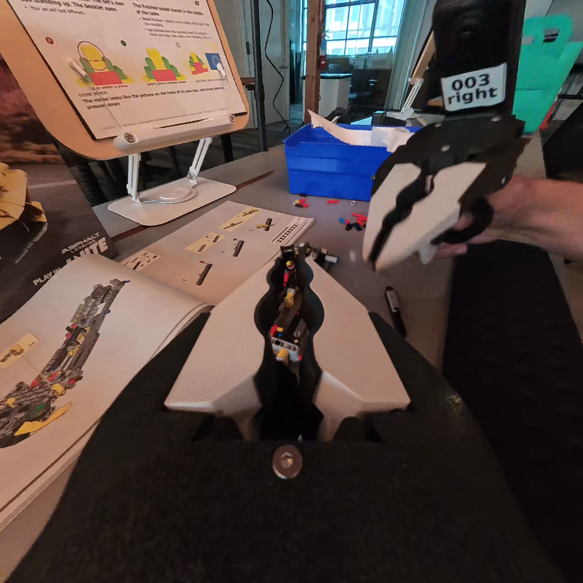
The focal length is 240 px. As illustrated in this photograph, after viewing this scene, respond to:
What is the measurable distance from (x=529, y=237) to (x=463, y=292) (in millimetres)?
82

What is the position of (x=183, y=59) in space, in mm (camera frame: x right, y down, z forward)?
(-173, -373, 393)

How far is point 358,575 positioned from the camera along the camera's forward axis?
1.46 inches

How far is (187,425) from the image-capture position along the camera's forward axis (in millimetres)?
60

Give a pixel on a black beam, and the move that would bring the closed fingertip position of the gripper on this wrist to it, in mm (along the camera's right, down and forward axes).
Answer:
[394, 306], offset (112, 30, 113)

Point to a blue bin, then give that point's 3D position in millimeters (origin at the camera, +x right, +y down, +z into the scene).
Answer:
[328,170], at (71, -234, 474)

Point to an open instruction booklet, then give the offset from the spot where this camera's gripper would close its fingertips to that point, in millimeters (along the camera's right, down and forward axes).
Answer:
(189, 252), offset (-151, -43, 209)

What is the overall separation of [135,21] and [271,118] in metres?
5.534

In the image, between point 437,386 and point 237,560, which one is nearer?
point 237,560

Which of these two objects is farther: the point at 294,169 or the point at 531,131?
the point at 531,131

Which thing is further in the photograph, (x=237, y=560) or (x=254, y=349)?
(x=254, y=349)

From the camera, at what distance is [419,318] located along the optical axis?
268 millimetres

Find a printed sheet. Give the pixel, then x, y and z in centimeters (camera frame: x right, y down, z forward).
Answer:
[142,79], at (-21.5, -30.6, 35.2)

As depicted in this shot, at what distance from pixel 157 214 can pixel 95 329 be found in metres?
0.290

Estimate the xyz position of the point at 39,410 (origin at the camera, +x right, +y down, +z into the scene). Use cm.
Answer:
(-20.3, 9.6, 19.7)

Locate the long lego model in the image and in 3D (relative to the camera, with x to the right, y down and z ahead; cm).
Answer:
(288, 315), at (-0.3, 2.6, 26.3)

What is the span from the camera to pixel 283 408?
0.632 ft

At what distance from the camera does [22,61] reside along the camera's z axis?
0.271 meters

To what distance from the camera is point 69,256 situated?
1.009 feet

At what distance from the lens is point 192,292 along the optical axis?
11.59 inches

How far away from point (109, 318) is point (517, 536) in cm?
29.8

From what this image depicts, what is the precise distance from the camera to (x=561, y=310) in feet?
0.782
